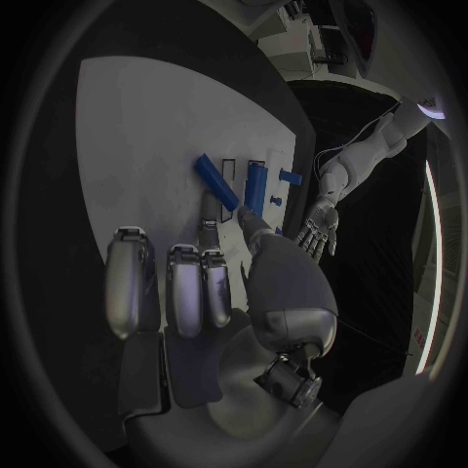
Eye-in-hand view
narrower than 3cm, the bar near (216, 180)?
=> yes
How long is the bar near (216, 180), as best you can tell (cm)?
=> 6cm
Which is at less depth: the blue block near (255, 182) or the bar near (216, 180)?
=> the bar
